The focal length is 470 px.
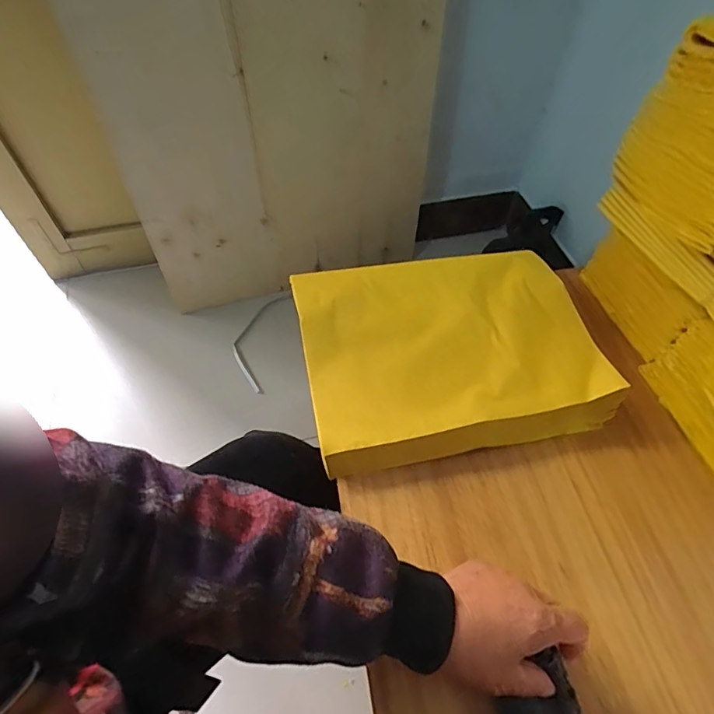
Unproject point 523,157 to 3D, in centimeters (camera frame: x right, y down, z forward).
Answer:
(41.2, -49.5, 115.6)

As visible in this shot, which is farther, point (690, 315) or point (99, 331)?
point (99, 331)

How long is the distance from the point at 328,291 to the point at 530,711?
403 mm

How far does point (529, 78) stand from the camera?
1.058 meters

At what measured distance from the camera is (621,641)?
1.171 feet

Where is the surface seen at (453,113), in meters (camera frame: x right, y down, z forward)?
(0.216, -0.542, 1.040)

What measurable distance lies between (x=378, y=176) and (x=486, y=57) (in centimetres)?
32.8

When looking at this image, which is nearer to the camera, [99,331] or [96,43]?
[96,43]

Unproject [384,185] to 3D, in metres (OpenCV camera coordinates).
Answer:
(0.065, -0.406, 1.102)

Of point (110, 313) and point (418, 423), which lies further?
point (110, 313)

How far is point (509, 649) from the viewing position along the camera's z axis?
0.979 ft

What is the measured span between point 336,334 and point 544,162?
958 millimetres

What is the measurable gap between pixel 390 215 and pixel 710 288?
811mm

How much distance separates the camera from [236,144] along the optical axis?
80.5 cm

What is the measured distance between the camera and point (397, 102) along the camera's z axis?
3.109 feet

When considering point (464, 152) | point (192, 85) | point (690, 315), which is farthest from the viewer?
point (464, 152)

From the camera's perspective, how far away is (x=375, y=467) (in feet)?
1.408

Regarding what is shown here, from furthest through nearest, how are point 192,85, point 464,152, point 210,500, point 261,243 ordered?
point 464,152 → point 261,243 → point 192,85 → point 210,500

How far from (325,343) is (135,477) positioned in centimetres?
24.7

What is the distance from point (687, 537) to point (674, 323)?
203 mm

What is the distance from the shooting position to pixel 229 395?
3.260ft

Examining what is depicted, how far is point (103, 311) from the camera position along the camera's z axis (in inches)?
42.78

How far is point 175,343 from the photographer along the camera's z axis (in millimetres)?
1080
